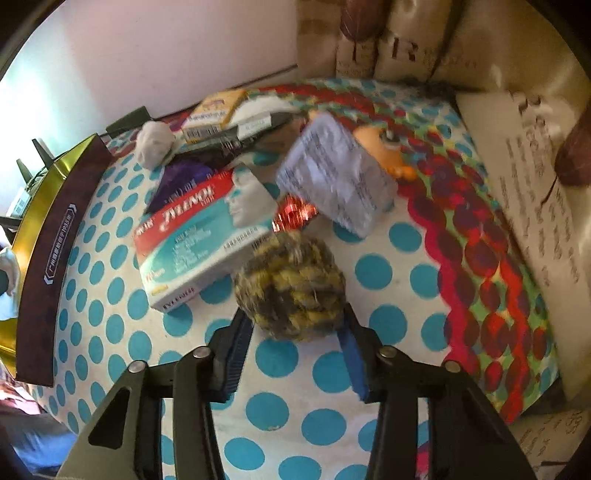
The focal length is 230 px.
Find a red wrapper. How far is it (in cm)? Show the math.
Location: (296, 215)
Opposite edges: (277, 211), (308, 223)
Size in the image = √((308 − 277)² + (223 − 211)²) = 33 px
Physical size ≈ 1.8 cm
Distance = focal length × physical size / size in the image = 230 × 1.8 / 33 = 12.5 cm
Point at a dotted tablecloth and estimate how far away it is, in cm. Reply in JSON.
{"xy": [277, 406], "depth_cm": 10.3}
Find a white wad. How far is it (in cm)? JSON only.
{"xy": [153, 144], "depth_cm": 18.4}
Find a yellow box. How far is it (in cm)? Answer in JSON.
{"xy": [214, 112], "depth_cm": 19.4}
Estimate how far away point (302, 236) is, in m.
0.092
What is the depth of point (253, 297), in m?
0.080
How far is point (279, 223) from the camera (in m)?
0.118
